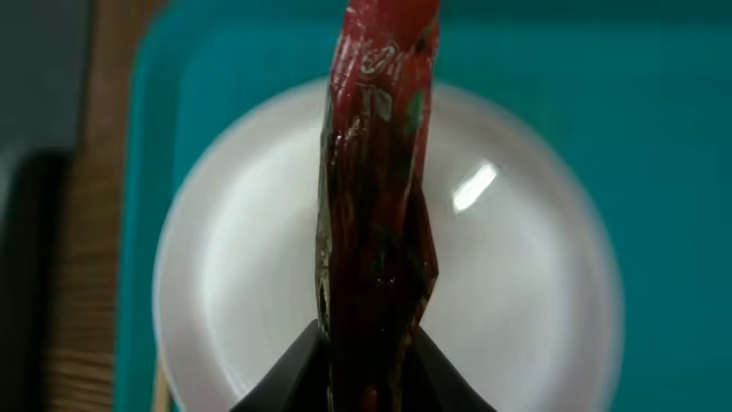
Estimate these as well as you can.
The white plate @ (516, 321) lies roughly 8.2 cm from the fingertips.
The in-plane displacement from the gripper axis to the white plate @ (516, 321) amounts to 6.1 cm right and 3.3 cm down.
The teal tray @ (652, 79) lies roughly 15.4 cm from the fingertips.
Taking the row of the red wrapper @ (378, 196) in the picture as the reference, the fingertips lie below it.
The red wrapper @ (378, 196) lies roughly 4.1 cm from the fingertips.
